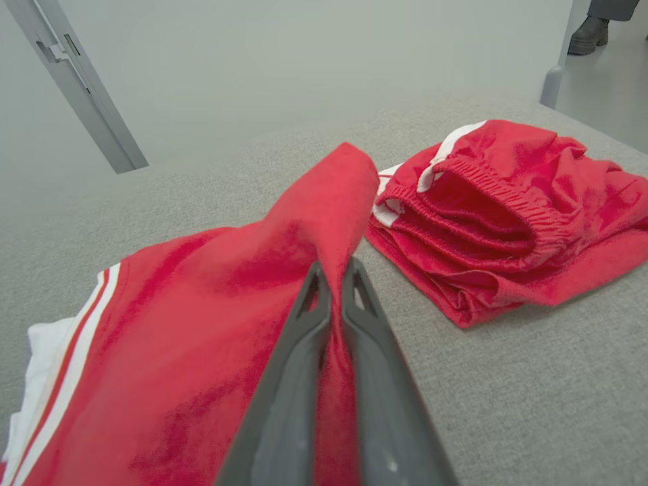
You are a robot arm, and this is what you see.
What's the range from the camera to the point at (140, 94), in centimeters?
I'd say 62.1 cm.

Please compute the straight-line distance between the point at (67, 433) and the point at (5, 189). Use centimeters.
They're about 80.0 cm apart.

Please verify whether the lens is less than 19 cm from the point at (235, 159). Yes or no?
no

